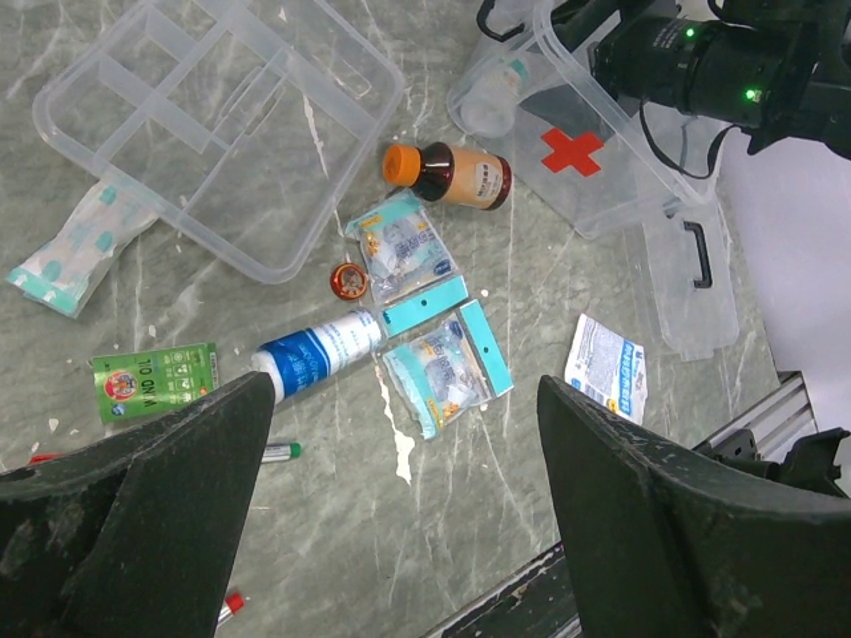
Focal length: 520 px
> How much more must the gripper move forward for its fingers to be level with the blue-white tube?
around 10.2 cm
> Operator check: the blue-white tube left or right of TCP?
left
